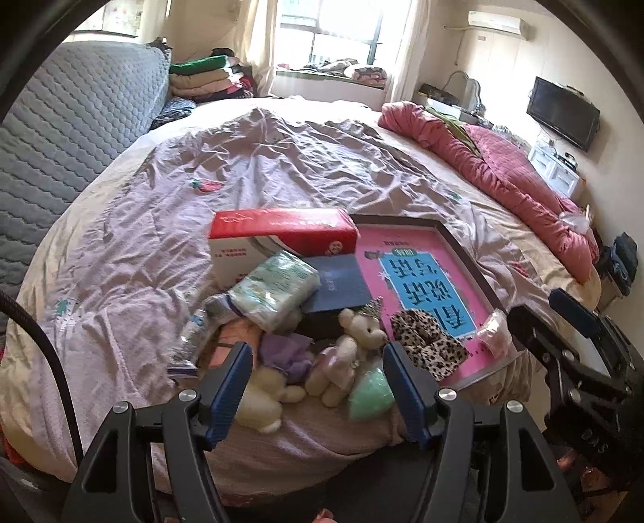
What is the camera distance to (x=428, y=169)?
73.5 centimetres

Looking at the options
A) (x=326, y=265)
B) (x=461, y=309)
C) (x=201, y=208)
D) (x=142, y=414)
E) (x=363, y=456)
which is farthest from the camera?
(x=201, y=208)

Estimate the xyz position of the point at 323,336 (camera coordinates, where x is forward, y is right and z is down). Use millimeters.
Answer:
(250, 3, 56)

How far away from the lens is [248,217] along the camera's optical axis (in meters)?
0.287

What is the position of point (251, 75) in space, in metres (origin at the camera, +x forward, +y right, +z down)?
(1.757, -0.682, -2.062)

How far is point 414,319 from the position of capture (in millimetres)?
286

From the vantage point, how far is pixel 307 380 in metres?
0.221

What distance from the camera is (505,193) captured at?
2.217 feet

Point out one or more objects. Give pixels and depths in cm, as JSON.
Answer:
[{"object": "dark book", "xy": [338, 286], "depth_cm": 26.1}, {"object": "tissue pack", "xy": [277, 290], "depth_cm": 22.9}, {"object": "crumpled tube", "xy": [192, 334], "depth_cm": 19.7}, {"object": "cream plush", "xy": [261, 398], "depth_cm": 19.1}, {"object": "pink bag", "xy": [493, 330], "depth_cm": 26.6}, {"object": "purple cloth", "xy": [287, 354], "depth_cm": 21.7}]

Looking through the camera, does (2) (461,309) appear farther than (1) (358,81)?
No

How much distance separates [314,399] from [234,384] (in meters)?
0.155

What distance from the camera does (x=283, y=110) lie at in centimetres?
107.2

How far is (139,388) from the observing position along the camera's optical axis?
0.194 meters

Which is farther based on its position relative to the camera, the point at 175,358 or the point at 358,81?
the point at 358,81

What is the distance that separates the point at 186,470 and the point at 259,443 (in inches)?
6.83

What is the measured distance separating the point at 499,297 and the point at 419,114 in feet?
3.408

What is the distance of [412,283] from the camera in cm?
35.2

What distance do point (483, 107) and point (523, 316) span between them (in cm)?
331.2
